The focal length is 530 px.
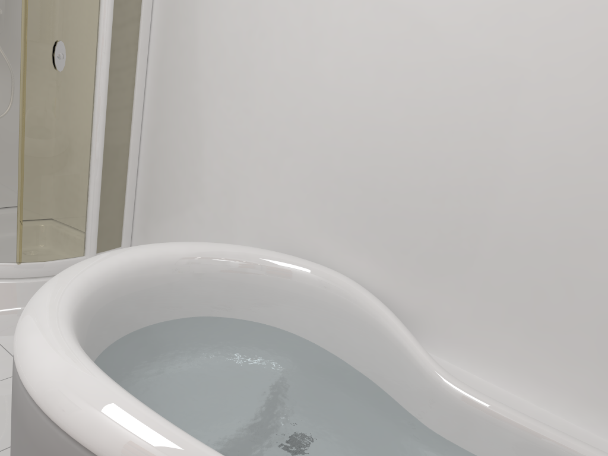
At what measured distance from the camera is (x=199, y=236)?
2187mm

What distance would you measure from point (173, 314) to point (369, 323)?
60 cm

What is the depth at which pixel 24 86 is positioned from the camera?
74.3 inches

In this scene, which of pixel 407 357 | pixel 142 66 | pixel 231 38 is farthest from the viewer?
pixel 142 66

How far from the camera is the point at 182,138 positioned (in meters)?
2.17

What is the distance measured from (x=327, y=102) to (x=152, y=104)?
35.9 inches

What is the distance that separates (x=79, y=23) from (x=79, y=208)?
0.72 m

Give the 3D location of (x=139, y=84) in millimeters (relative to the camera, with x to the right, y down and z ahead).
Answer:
(-697, -609, 2227)

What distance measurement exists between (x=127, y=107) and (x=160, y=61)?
0.24m

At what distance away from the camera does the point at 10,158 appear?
2.76 meters

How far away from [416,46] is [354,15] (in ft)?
0.79

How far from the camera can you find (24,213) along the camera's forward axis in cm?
204

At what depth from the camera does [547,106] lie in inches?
52.5

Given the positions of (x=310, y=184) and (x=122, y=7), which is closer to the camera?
(x=310, y=184)

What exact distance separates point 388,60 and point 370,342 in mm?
841

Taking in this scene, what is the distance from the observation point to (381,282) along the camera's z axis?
169cm

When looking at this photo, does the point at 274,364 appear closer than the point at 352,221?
Yes

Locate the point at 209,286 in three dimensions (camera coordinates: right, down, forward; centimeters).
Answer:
(-30, 19, 167)

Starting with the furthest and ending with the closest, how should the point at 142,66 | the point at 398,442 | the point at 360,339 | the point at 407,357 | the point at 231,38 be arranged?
the point at 142,66
the point at 231,38
the point at 360,339
the point at 407,357
the point at 398,442

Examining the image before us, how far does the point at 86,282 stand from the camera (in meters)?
1.32

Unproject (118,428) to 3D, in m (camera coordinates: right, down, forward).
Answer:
(-0.31, 0.34, 0.89)

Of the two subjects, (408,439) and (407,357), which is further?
(407,357)

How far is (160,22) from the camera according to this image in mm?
2160
